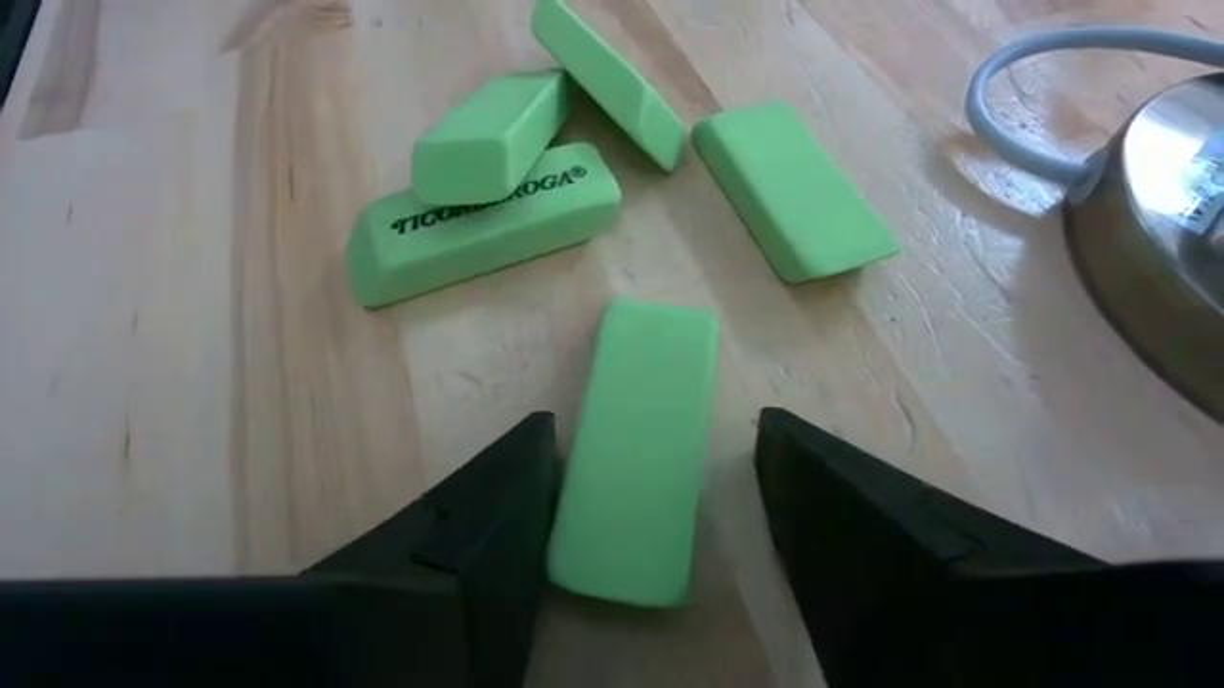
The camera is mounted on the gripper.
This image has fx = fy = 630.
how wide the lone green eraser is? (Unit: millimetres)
20
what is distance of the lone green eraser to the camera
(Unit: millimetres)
95
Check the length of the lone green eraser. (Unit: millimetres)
49
